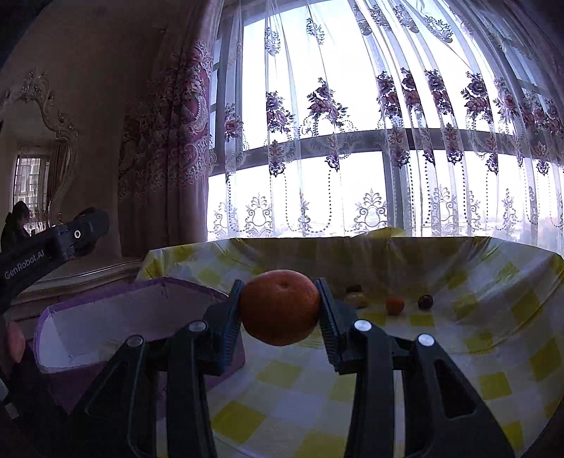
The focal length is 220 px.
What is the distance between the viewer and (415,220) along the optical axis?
0.577 m

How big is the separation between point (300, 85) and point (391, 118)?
35.5 centimetres

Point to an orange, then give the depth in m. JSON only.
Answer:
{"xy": [280, 307], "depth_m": 0.091}

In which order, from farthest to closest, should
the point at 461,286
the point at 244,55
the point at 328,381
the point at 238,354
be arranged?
the point at 244,55 → the point at 461,286 → the point at 238,354 → the point at 328,381

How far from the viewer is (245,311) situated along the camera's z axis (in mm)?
96

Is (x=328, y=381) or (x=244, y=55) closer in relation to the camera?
(x=328, y=381)

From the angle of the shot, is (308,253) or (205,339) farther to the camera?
(308,253)

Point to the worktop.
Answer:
(476, 338)

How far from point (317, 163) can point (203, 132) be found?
16.23 inches

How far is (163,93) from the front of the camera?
61.5cm

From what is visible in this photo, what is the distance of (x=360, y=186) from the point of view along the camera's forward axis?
70.3 centimetres

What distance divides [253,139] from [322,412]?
0.832 metres

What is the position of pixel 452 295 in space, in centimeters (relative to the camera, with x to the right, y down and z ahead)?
(39.9, 14.7, 37.6)

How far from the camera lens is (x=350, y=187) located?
27.57 inches

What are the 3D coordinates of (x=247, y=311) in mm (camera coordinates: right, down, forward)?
(-16, 37, 96)

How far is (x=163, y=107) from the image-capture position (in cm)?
61.9

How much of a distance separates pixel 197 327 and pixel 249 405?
0.241 metres

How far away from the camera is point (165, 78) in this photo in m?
0.627

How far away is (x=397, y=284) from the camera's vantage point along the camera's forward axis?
0.526 meters
